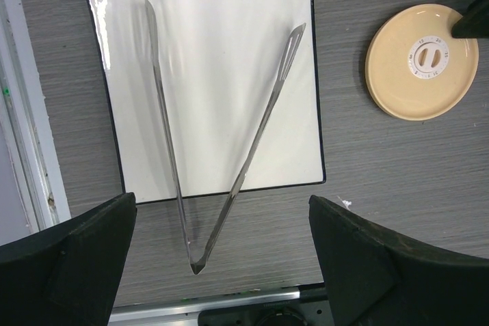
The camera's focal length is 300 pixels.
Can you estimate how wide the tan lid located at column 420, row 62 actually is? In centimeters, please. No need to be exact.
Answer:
11 centimeters
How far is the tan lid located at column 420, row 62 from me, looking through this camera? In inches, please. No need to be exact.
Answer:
12 inches
